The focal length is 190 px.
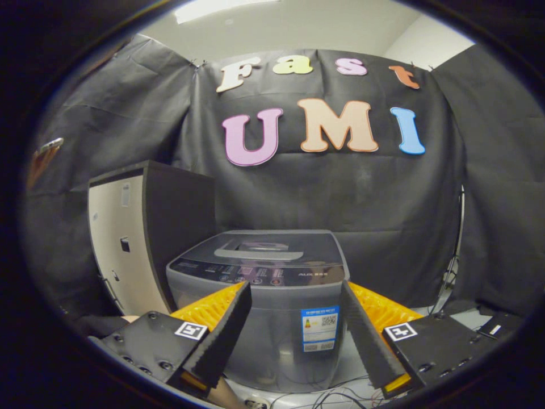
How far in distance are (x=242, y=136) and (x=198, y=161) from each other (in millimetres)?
260

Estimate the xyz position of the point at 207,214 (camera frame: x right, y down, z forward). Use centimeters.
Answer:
(-21.1, 3.5, 57.7)

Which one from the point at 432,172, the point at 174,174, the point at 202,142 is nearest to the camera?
the point at 174,174

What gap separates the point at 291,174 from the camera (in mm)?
747

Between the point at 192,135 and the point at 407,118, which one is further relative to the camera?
the point at 192,135

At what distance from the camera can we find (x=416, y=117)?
60.9 centimetres

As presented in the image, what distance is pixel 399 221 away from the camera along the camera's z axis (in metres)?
0.647

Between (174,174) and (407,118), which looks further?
(407,118)

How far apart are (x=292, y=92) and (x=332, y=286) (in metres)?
0.898

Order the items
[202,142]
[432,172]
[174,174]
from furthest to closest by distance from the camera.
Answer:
1. [202,142]
2. [432,172]
3. [174,174]

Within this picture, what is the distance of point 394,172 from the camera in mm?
651

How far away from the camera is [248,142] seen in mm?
802

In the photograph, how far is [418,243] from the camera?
633 millimetres

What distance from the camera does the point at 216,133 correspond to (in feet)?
2.781

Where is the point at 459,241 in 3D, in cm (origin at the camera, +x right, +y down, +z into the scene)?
(101.5, 22.4, 61.0)

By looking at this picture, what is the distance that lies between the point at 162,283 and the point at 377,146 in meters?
0.902

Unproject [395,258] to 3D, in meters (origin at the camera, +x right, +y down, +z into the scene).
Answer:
(0.534, 0.271, 0.654)

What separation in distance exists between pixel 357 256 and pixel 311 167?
462mm

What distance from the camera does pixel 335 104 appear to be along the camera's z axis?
26.82 inches

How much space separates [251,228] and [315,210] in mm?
293

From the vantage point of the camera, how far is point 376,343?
0.167 feet

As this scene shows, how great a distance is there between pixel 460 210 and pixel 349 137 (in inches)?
29.44
